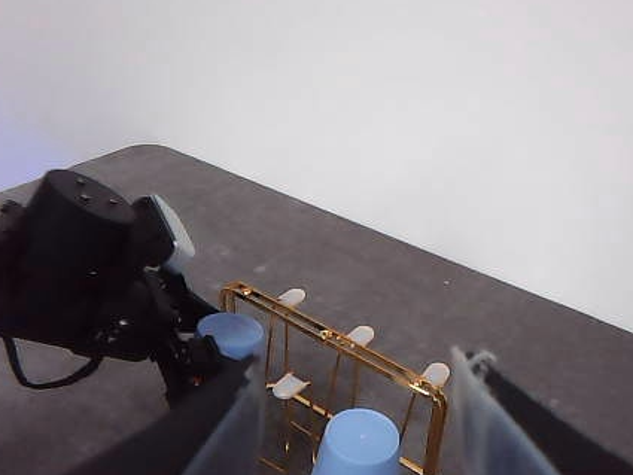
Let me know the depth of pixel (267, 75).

~101.2 centimetres.

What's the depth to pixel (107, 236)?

~43.9 centimetres.

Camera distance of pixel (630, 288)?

~82.9 centimetres.

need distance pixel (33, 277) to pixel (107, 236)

~5.2 centimetres.

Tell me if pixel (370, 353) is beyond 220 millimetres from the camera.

Yes.

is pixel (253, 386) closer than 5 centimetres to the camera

No.

